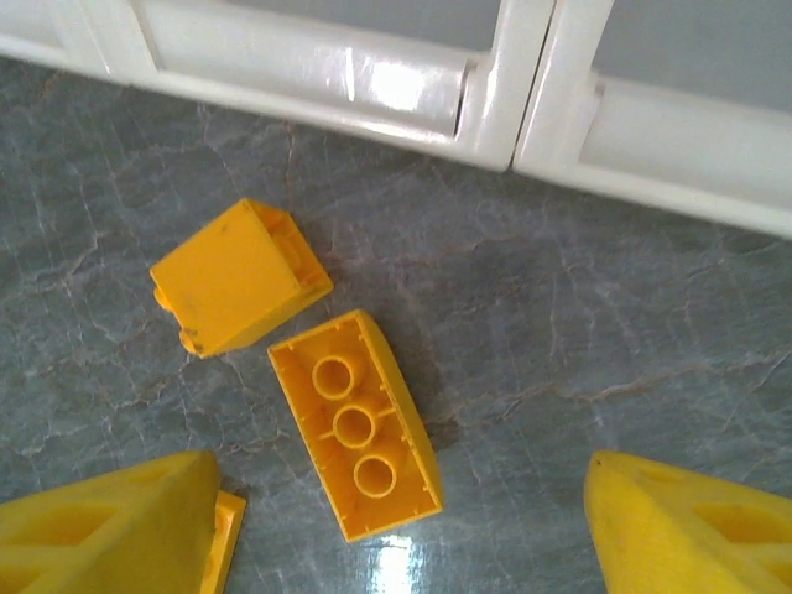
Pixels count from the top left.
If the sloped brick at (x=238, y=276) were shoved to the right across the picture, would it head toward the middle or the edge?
the middle

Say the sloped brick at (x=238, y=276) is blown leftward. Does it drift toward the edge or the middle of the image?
the edge

